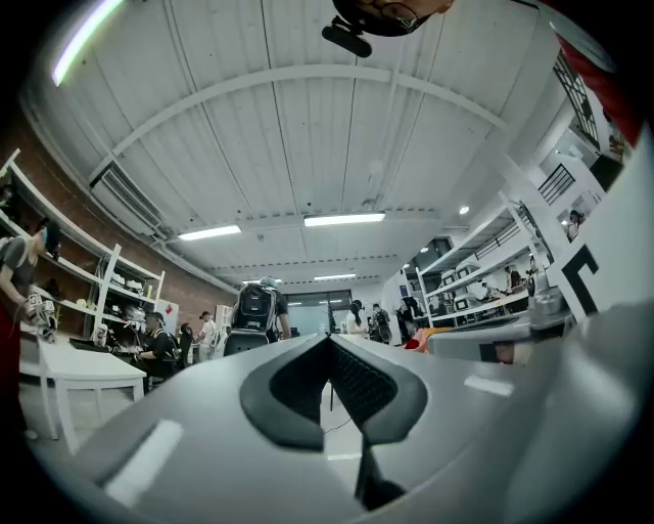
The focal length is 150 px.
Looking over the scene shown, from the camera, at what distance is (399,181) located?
2.08 m

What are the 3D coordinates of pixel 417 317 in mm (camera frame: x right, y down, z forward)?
(3293, 2186, 4916)

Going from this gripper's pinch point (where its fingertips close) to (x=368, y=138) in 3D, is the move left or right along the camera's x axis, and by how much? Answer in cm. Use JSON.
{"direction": "right", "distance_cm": 47.8}

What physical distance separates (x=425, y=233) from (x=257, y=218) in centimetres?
357.1

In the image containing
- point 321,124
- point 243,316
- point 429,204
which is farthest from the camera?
point 429,204

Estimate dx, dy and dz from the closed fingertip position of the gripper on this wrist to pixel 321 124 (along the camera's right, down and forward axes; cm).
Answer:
(-6.5, -147.8, 123.1)

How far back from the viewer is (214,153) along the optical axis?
1.40m

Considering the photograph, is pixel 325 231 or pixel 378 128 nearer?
pixel 378 128

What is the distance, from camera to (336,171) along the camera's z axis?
1905 mm

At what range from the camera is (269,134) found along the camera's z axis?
136.8 cm

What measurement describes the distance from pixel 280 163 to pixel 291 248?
210.6 centimetres

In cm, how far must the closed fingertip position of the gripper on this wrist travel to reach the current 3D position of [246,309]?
125.3

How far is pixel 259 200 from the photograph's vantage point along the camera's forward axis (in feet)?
7.20

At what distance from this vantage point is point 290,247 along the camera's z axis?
11.542 feet

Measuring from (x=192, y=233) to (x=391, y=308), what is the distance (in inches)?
245.73

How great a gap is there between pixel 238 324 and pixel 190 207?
2304 millimetres

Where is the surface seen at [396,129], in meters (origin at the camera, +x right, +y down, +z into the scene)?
(0.810, -1.480, 1.379)

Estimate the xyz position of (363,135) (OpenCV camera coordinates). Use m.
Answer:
(0.419, -1.403, 1.472)

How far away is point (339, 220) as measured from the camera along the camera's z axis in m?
2.23

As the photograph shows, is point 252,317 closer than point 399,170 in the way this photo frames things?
Yes

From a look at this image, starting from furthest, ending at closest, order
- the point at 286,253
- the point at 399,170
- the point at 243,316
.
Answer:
1. the point at 286,253
2. the point at 399,170
3. the point at 243,316

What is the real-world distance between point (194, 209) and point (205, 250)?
1.46m

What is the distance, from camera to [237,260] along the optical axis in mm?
3807

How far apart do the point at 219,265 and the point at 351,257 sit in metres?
3.83

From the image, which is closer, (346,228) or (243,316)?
(243,316)

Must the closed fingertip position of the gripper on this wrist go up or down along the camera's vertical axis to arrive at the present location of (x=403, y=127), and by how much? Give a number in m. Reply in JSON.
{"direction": "up", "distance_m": 1.557}

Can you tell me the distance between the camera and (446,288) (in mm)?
2046
